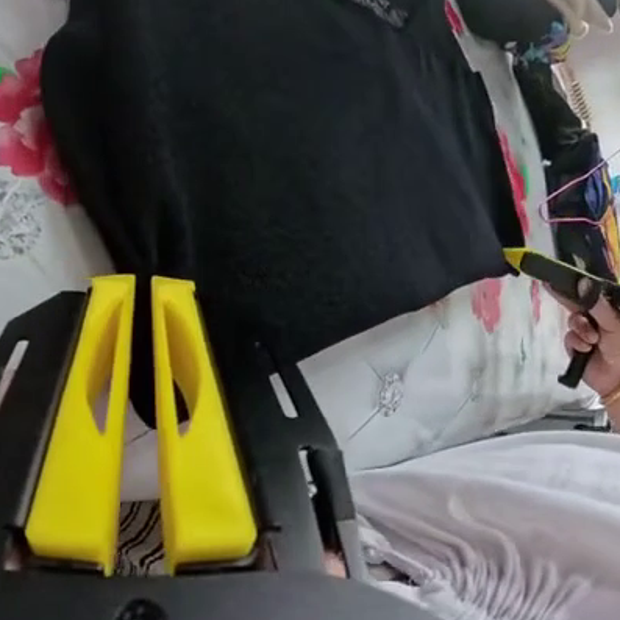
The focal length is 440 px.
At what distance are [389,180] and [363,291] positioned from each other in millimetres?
101

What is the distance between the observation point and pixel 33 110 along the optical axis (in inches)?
6.24

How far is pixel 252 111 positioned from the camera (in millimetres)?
246

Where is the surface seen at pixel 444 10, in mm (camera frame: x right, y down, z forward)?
(211, -384, 515)

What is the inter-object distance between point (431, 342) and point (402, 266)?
0.407 feet

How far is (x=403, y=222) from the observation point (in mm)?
352

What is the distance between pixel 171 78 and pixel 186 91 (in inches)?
0.44

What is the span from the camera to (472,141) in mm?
508

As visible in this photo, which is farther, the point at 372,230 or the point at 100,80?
the point at 372,230

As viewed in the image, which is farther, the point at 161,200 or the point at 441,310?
the point at 441,310

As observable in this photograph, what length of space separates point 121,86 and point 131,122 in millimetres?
18

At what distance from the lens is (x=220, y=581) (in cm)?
5.3

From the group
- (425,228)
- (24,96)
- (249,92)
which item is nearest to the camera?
(24,96)

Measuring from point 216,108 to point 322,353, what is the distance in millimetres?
170

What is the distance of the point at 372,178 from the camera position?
329 millimetres

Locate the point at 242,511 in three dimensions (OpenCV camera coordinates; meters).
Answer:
(-0.009, 0.033, 0.069)

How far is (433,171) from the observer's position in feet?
1.319

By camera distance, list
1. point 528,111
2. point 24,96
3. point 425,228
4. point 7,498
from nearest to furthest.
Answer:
point 7,498 < point 24,96 < point 425,228 < point 528,111

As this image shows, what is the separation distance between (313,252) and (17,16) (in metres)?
0.213

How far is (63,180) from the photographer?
16.8 centimetres

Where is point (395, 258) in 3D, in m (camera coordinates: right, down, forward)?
(0.066, -0.038, 0.336)

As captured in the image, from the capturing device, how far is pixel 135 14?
166mm

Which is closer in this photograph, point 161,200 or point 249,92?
point 161,200
